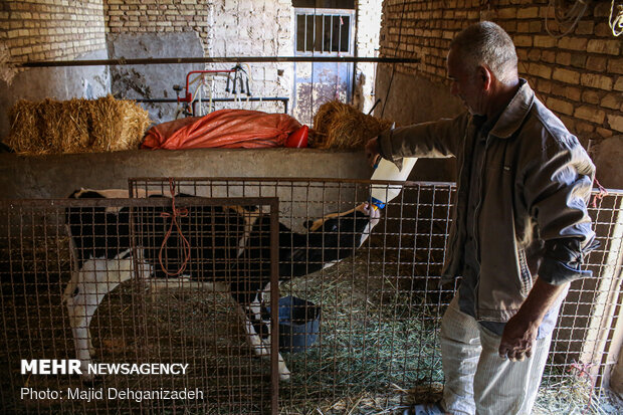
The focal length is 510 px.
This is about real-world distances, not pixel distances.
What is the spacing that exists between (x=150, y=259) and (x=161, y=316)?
4.53 ft

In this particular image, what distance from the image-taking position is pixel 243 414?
10.9 feet

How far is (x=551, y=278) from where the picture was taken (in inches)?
75.6

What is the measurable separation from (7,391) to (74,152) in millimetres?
2730

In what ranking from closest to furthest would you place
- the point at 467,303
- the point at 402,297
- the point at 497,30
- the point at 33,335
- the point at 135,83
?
the point at 497,30
the point at 467,303
the point at 33,335
the point at 402,297
the point at 135,83

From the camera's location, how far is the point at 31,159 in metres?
5.34

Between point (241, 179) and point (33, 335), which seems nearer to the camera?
point (241, 179)

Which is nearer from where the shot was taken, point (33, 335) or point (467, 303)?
point (467, 303)

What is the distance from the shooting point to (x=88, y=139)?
541 centimetres

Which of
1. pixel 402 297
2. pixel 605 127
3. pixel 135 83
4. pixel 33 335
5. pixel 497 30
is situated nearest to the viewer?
pixel 497 30

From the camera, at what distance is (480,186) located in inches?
89.1

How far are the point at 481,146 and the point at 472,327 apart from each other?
100 centimetres

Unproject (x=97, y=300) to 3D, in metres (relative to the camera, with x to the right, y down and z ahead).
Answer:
(-1.39, 0.61, 3.31)

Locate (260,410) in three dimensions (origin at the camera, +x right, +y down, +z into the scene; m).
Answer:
(-0.33, 1.32, 3.31)

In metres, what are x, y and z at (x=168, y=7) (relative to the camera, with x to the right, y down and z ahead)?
(-3.61, -5.04, 12.81)

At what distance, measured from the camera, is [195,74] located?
1316 cm

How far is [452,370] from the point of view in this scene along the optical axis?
292 centimetres

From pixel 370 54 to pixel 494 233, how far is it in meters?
14.4

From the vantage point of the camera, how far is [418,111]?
714 cm

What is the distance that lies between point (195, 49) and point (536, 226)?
1264 centimetres

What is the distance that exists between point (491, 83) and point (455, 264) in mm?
915

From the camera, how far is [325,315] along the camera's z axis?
4758 millimetres

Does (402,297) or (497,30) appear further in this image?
(402,297)
